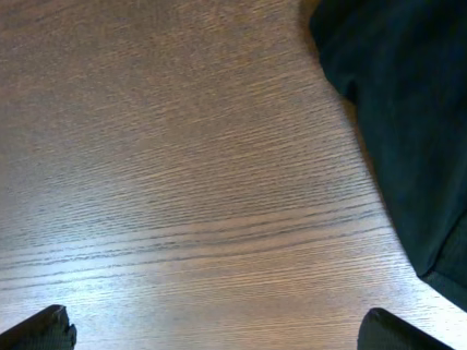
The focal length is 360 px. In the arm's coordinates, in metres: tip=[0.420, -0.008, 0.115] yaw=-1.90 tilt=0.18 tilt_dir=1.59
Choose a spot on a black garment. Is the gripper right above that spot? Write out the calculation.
Black garment: at (447, 67)
Where the gripper would land: (251, 157)
Offset right in the picture ≈ 0.083 m
Offset up in the picture ≈ 0.054 m
Picture right, in the arm's axes = (cos(yaw), sin(yaw)) = (cos(-1.90), sin(-1.90)) = (-0.323, -0.946)
Picture up, in the arm's axes = (-sin(yaw), cos(yaw)) = (0.946, -0.323)
Move = offset right × picture right + offset up × picture up = 0.083 × (-0.323, -0.946) + 0.054 × (0.946, -0.323) = (0.024, -0.096) m
Goal = tip + move = (0.420, -0.008) + (0.024, -0.096) = (0.444, -0.104) m
Length of the move = √(0.024² + (-0.096)²) = 0.099 m
Lined up (within 0.02 m)? 0.099 ≥ 0.02, so no
